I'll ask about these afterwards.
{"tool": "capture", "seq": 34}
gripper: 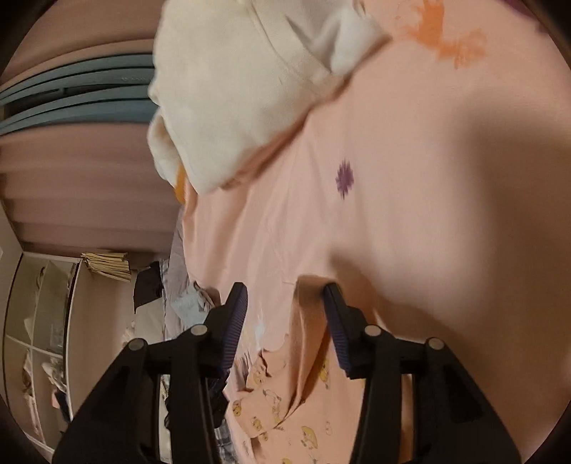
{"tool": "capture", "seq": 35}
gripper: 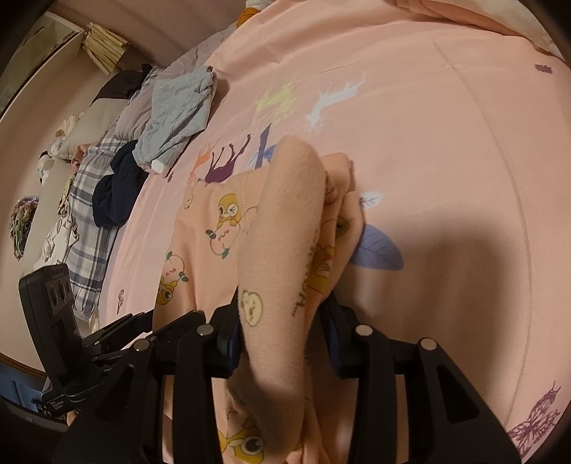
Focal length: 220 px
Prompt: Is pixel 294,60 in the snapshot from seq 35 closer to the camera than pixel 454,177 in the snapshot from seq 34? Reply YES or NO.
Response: NO

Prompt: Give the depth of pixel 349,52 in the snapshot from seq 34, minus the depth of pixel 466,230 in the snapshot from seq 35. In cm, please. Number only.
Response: 2.4

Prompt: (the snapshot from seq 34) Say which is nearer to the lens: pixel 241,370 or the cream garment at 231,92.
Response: cream garment at 231,92

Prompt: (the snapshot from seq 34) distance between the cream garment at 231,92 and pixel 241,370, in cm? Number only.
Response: 48.7

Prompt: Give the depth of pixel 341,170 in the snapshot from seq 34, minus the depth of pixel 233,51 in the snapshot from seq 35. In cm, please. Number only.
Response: -17.5

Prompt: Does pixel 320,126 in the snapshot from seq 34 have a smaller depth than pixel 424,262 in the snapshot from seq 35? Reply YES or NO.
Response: NO

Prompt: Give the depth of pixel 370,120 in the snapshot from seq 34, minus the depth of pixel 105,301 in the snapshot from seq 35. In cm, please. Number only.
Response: -34.4

